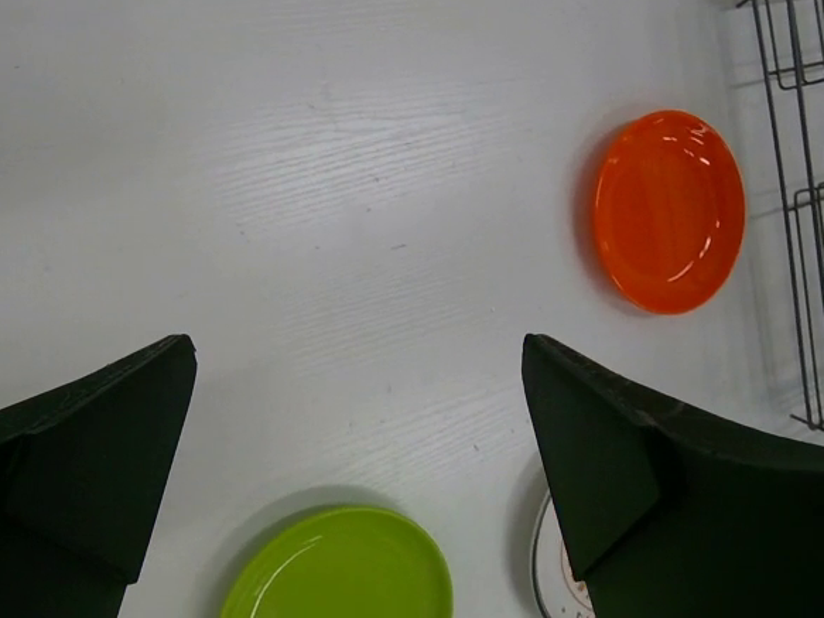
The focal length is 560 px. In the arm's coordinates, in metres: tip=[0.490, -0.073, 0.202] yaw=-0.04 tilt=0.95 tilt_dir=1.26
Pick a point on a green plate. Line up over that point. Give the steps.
Green plate: pixel (358, 562)
Spot straight below the gripper: (254, 318)
Offset right in the picture ≈ 0.064 m
Offset up in the picture ≈ -0.154 m
Picture right, in the arm's axes = (cos(yaw), sin(yaw)) = (cos(-0.04), sin(-0.04)) = (0.999, -0.040)
Picture up, in the arm's axes = (-sin(yaw), cos(yaw)) = (0.040, 0.999)
Move = offset right × picture right + offset up × picture up = 0.064 × (0.999, -0.040) + (-0.154) × (0.040, 0.999) = (0.058, -0.156) m
New position = tip + move = (0.490, -0.073) + (0.058, -0.156) = (0.548, -0.229) m
Length of the move = √(0.058² + (-0.156)²) = 0.166 m
Lined up to begin with (within 0.02 m)? 0.166 ≥ 0.02, so no
